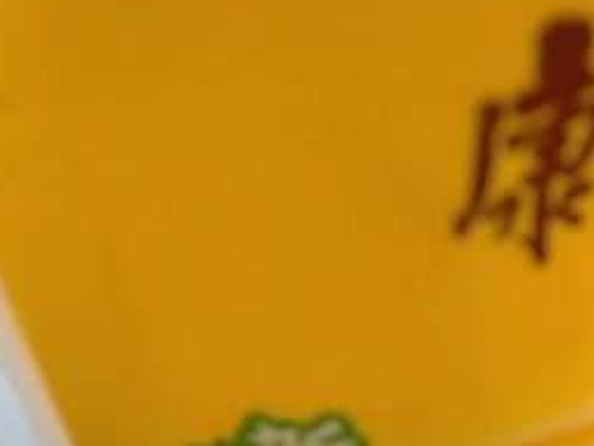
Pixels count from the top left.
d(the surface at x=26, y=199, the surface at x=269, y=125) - 16 millimetres.
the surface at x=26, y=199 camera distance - 55 millimetres.
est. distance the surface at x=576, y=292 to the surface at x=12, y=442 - 343 millimetres.
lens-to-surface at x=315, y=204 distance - 49 millimetres.
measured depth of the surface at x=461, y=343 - 52 millimetres.
